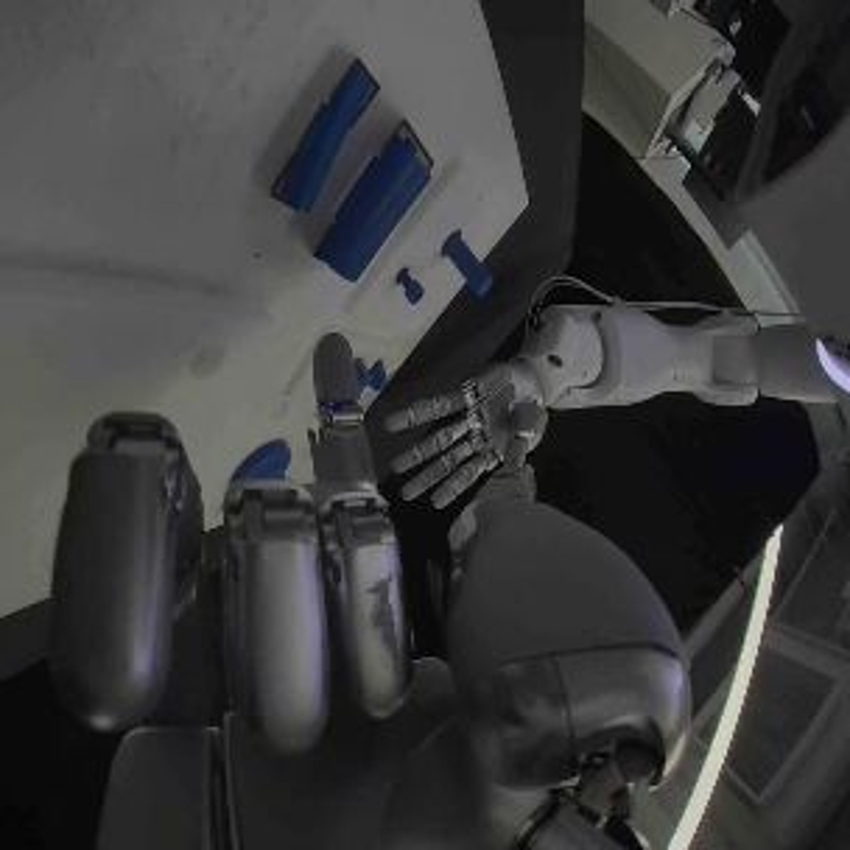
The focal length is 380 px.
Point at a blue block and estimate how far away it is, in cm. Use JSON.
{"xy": [398, 174], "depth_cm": 16.6}
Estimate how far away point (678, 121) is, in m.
1.089
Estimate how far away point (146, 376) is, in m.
0.166
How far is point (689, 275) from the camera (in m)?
1.047
